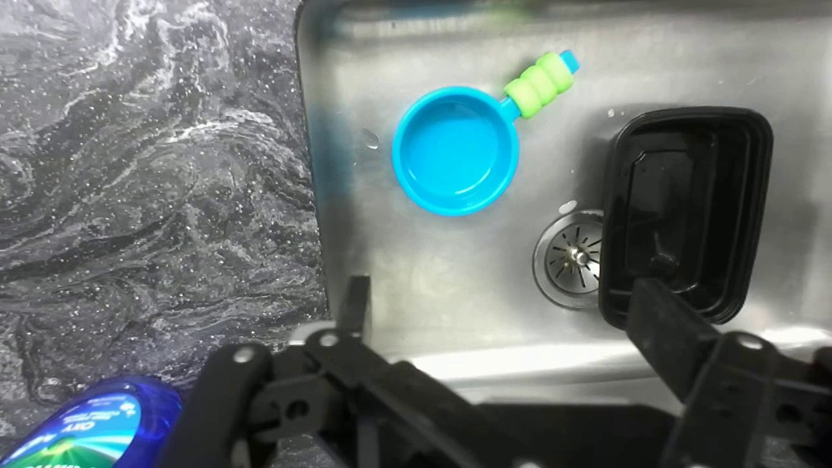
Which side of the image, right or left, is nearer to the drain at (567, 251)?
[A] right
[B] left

[A] right

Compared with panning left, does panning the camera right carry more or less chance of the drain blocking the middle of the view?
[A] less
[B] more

[B] more

